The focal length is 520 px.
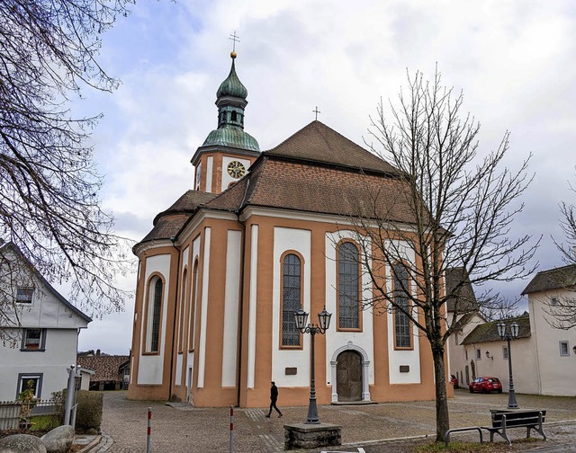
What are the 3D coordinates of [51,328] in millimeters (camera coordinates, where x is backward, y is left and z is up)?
(-22016, 9966, -4309)

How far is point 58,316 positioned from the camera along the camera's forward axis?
21922 mm

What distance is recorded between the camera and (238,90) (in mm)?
41094

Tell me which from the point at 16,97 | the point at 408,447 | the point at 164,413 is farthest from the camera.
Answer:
the point at 164,413

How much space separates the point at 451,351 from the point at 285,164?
2996 cm

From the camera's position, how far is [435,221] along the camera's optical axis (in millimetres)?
12945

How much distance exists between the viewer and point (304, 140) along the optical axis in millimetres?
28062

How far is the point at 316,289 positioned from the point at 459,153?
41.2 feet

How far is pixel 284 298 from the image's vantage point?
78.1 feet

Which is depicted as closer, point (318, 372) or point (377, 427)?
point (377, 427)

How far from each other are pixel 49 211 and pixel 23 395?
34.6 feet

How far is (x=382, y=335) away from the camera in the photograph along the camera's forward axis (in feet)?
82.1

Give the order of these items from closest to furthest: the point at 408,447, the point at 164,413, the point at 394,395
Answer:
the point at 408,447 → the point at 164,413 → the point at 394,395

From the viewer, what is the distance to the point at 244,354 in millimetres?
22688

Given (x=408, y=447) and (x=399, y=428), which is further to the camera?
(x=399, y=428)

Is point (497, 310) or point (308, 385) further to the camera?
point (308, 385)

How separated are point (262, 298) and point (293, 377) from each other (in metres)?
3.69

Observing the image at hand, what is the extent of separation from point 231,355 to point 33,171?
1752 cm

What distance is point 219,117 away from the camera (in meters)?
41.9

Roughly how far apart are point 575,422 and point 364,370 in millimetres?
9826

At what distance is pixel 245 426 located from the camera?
15914mm

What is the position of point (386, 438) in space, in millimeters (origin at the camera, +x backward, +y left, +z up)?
(-13078, -2469, -5311)

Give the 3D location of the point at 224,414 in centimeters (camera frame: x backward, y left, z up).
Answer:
(-1953, 237, -706)
